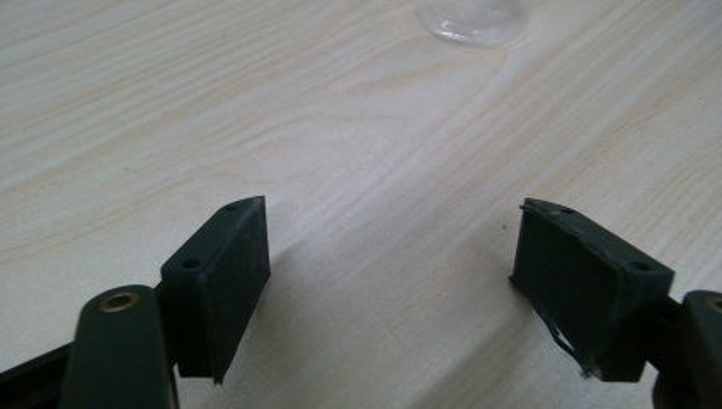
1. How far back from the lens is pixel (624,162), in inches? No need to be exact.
5 inches
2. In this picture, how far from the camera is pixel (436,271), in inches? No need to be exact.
4 inches
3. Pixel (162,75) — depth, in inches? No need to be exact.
6 inches
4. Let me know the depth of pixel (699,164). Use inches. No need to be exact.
5 inches
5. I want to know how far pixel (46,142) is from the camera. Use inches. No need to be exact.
5 inches
